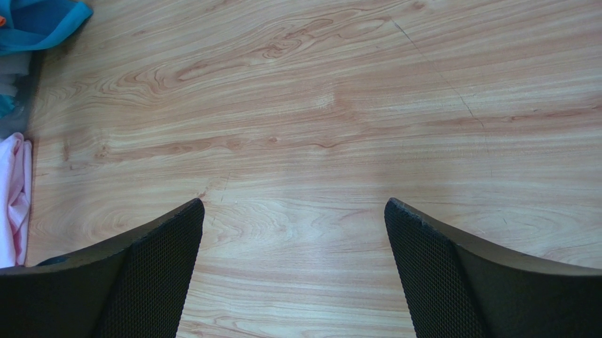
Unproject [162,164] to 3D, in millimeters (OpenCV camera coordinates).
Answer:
(-168, -4, 376)

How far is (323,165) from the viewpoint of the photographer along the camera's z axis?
0.29 meters

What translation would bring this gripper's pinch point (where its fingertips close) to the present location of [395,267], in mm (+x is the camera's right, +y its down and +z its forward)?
(82, 65, 100)

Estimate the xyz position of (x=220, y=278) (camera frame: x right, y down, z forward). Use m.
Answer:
(-0.082, 0.117, 0.320)

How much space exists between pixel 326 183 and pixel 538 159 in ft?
0.54

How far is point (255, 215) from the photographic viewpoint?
311 mm

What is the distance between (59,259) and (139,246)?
19mm

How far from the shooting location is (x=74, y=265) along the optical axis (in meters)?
0.07

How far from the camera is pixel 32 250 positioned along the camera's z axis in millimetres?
470

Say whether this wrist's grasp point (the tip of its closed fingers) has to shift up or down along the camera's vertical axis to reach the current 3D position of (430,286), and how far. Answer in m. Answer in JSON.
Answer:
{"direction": "down", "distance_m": 0.023}

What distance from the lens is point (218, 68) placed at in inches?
14.07

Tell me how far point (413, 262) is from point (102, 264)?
0.10 meters

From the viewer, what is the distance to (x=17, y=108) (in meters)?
0.53

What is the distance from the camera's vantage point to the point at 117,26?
1.489 feet

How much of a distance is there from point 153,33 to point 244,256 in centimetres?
33.2

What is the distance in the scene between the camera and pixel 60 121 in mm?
485

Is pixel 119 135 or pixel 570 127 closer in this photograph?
pixel 570 127

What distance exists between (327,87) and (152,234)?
234 mm

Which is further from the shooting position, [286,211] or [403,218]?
[286,211]

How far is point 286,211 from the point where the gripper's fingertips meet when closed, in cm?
15.0

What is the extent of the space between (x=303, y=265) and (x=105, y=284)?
0.736ft

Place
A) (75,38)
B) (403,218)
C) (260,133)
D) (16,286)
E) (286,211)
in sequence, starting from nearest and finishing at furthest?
1. (16,286)
2. (403,218)
3. (286,211)
4. (260,133)
5. (75,38)

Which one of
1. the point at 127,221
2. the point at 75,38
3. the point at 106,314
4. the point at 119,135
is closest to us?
the point at 106,314

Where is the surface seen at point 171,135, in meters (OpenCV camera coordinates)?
(-0.157, -0.041, 0.376)

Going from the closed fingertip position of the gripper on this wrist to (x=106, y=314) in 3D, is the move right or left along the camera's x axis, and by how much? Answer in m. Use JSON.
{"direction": "left", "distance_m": 0.047}

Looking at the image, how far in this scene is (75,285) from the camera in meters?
0.07
